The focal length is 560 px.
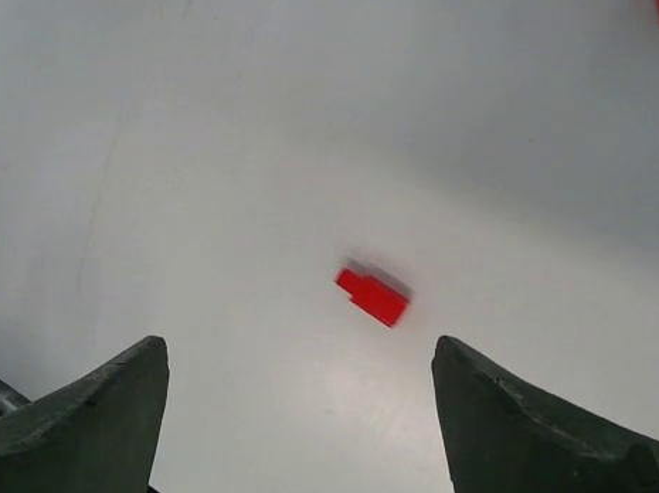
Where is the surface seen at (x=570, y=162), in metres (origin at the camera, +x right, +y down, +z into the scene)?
(0.095, -0.033, 0.224)

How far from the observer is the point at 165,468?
310mm

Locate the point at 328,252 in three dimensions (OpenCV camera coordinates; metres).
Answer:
(-0.001, 0.003, 0.264)

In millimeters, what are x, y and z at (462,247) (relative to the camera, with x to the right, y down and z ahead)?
(57, 1, 241)

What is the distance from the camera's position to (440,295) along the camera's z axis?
24.6cm

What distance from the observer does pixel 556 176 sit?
22.6cm

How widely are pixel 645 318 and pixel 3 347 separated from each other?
0.368 m

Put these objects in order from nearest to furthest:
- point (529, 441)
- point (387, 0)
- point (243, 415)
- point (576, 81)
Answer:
point (529, 441) < point (576, 81) < point (387, 0) < point (243, 415)

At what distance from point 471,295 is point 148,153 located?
7.26 inches

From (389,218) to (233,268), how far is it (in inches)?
3.39

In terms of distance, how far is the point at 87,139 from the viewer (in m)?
0.315

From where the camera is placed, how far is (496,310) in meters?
0.237

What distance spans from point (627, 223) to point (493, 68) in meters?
0.081

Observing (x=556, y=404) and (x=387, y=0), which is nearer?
(x=556, y=404)

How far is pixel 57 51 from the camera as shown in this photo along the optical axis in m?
0.319

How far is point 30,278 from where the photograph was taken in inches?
13.40

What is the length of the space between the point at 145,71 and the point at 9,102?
107 mm

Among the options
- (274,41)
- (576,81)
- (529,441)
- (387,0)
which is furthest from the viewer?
(274,41)

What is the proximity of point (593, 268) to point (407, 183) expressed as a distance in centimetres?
8.3

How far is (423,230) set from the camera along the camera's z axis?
0.809 feet

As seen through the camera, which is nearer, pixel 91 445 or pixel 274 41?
pixel 91 445

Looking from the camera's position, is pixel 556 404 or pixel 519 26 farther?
pixel 519 26

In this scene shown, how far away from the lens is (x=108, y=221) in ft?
1.028
